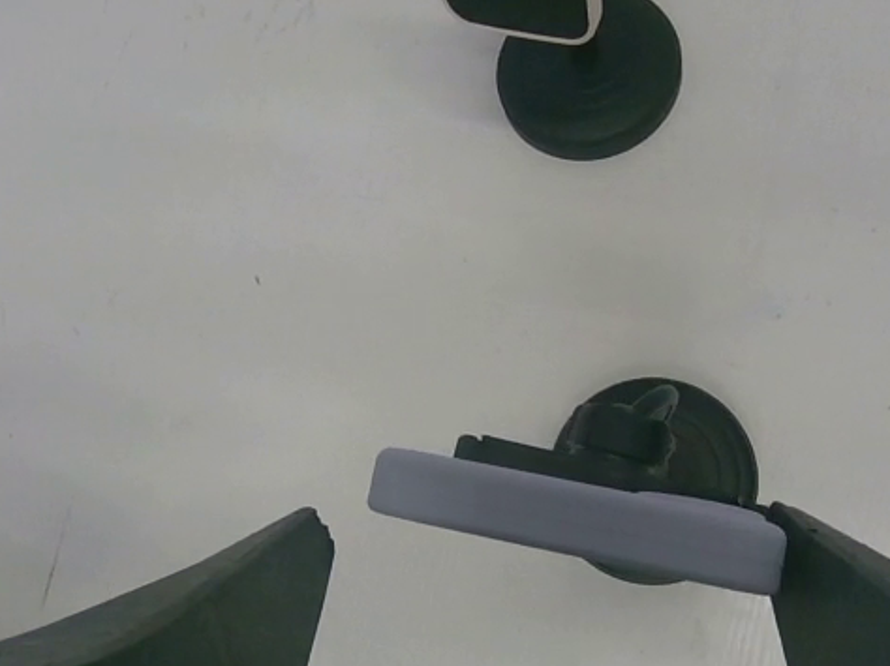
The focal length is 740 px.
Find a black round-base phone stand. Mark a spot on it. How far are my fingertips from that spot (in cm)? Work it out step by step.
Where the fingertips would meet: pixel (545, 524), depth ≈ 14.9 cm
Black round-base phone stand: pixel (590, 100), depth ≈ 43.1 cm
Ahead = object depth − fingertip depth = 43.1 − 14.9 = 28.2 cm
Right of the fingertips ≈ 2.4 cm
Down from the fingertips ≈ -21.7 cm
Distance = √(ahead² + right² + down²) = √(28.2² + 2.4² + (-21.7)²) = 35.7 cm
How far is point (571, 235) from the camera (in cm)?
43.6
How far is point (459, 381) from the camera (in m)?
0.432
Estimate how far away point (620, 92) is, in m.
0.430
